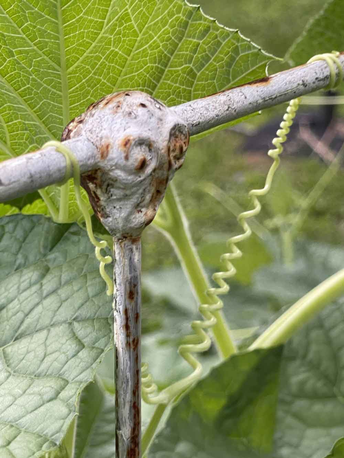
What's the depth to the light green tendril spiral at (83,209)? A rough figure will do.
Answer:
Roughly 0.23 meters.
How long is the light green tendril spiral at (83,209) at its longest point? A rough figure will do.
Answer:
It comes to about 0.04 meters.
